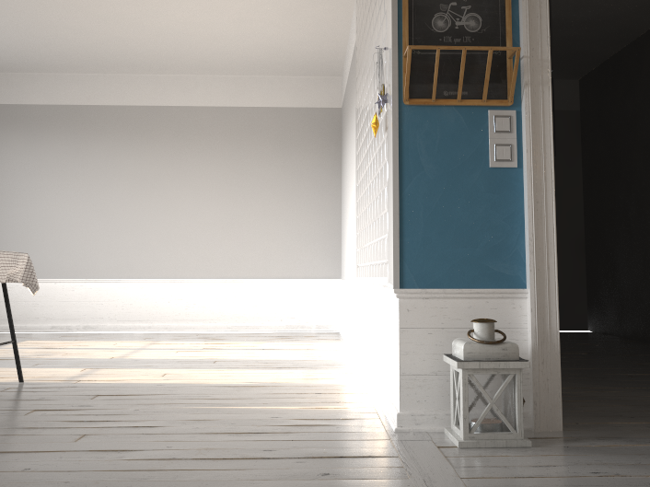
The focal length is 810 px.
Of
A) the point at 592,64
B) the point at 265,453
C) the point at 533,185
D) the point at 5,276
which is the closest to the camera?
the point at 265,453

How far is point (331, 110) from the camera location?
9.61m

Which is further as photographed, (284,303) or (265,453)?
(284,303)

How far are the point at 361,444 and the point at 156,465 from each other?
80cm

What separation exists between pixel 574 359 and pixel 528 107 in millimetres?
3382

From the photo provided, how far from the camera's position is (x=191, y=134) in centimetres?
957

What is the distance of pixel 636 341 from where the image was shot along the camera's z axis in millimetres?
8120

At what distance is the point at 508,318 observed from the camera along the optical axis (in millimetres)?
3550

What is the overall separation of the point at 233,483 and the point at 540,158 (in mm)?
1891

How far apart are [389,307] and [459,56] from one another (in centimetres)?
122

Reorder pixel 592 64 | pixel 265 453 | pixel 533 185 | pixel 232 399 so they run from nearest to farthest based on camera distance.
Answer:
pixel 265 453 → pixel 533 185 → pixel 232 399 → pixel 592 64

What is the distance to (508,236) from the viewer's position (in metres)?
3.56

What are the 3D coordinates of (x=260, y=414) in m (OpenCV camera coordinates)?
(-0.30, 0.80, 3.94)

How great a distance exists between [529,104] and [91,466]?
2.28 metres

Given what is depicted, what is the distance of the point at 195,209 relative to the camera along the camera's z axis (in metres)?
9.54

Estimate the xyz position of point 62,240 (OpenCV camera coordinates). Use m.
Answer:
(-3.02, -0.04, 9.49)

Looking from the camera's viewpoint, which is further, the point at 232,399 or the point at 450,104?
the point at 232,399

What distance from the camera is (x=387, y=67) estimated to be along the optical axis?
379 cm

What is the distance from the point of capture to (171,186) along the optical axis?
9.54 metres

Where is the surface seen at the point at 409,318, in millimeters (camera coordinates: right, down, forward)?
(363, 322, 3539)

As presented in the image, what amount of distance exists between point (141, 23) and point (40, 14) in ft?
2.91

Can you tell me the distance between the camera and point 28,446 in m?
3.25

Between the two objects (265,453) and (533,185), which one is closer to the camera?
(265,453)
